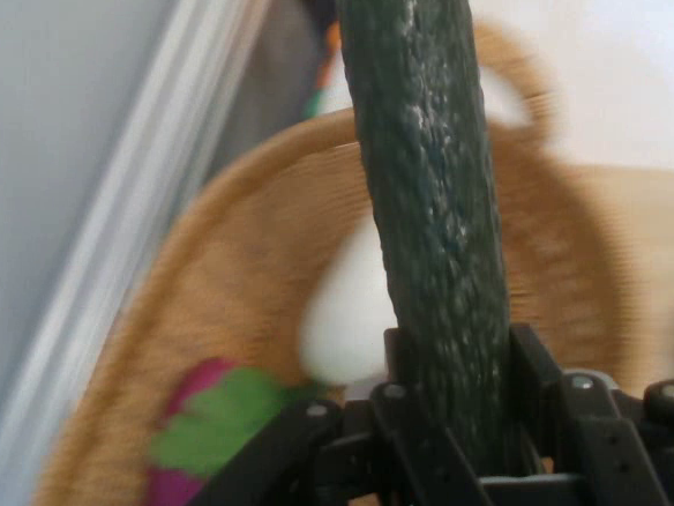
Identify the one closer to the camera: the cucumber at (429, 206) or the spot at (176, 252).

The cucumber at (429, 206), it seems.

Identify the one closer to the camera: the spot at (298, 297) or the spot at (237, 59).

The spot at (298, 297), it seems.

Identify the one closer to the camera: the spot at (439, 49) or the spot at (129, 356).

The spot at (439, 49), it seems.

How far off is the spot at (465, 239) from whoever took this picture?

15.2 cm.

depth of the spot at (452, 394)

I'd estimate 15.4 cm.

